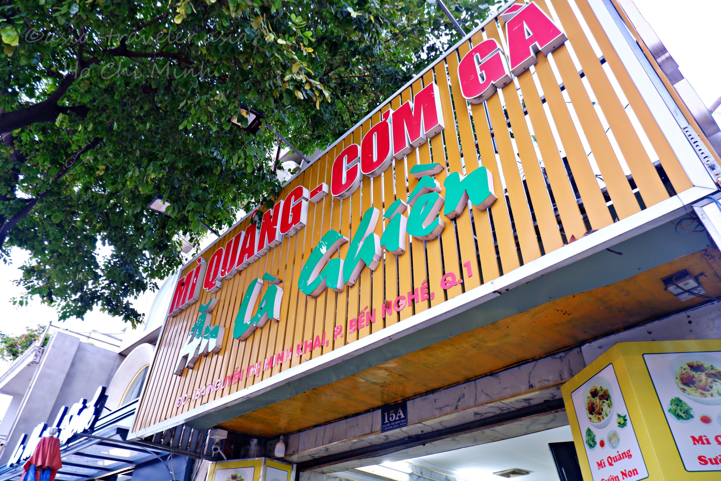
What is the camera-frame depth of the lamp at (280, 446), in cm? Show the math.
Edge pixels: (281, 435), (279, 458)
Physical span parallel to the image plane ≈ 19.9 cm
Span in pixels = √((281 − 279)² + (458 − 435)²) = 23 px
Focal length ≈ 460 px
Distance from the camera = focal length × physical span / span in pixels = 460 × 19.9 / 23 = 398.0 cm
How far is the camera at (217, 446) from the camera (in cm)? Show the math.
Edge pixels: (224, 429), (223, 459)
Physical span parallel to the image plane ≈ 26.7 cm
Span in pixels = √((224 − 223)² + (459 − 429)²) = 30 px
Distance from the camera = focal length × physical span / span in pixels = 460 × 26.7 / 30 = 409.4 cm
